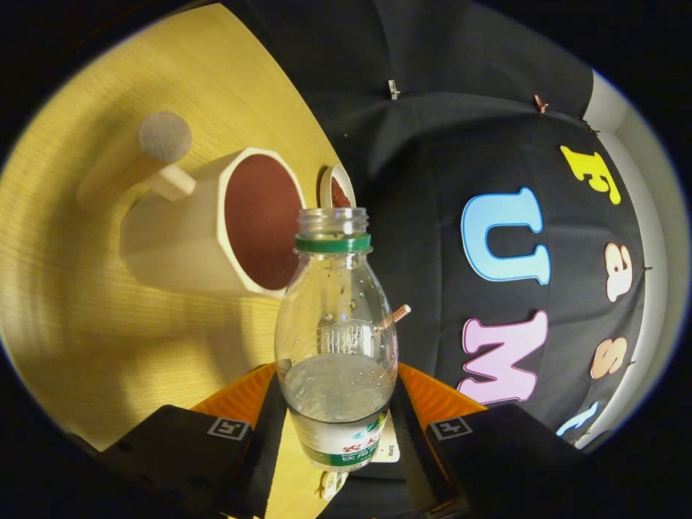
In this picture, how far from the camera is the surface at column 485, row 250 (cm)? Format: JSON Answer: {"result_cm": 62.6}
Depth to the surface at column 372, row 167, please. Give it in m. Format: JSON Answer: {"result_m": 0.863}
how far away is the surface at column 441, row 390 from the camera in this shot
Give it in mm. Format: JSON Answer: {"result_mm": 96}
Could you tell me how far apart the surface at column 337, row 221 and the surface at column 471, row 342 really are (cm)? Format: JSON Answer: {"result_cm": 66.5}
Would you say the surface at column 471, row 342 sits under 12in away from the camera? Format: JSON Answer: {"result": false}
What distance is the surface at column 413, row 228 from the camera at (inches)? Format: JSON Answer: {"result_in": 28.0}
